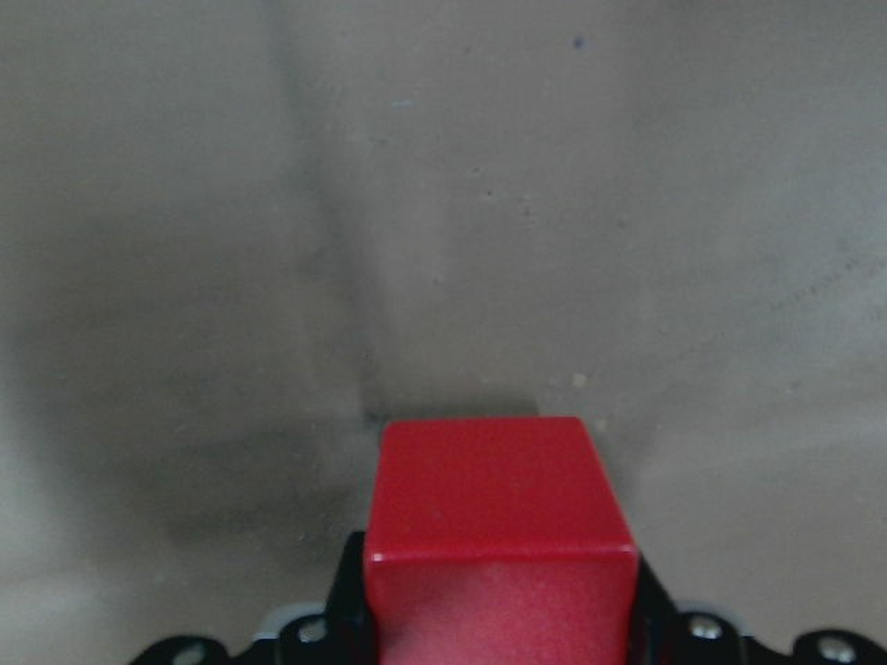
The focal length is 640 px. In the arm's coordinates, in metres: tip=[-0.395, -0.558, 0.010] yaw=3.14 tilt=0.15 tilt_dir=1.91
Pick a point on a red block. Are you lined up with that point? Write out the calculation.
Red block: pixel (501, 561)
Where the gripper would land: (489, 526)
Offset right in the image ≈ -0.003 m
Offset up in the image ≈ 0.025 m (measured in the arm's xy plane; from this camera angle, the point appears below the landing spot)
Image right, in the arm's axes = (cos(yaw), sin(yaw)) = (cos(3.14), sin(3.14)) = (-1.000, 0.002)
Image up, in the arm's axes = (-sin(yaw), cos(yaw)) = (-0.002, -1.000)
Move = offset right · image right + offset up · image up = -0.003 · (-1.000, 0.002) + 0.025 · (-0.002, -1.000) = (0.003, -0.025) m
Target = tip + move = (-0.395, -0.558) + (0.003, -0.025) = (-0.392, -0.583) m
Distance to move = √(0.003² + (-0.025)²) = 0.025 m
Lined up (within 0.02 m)? 0.025 ≥ 0.02, so no
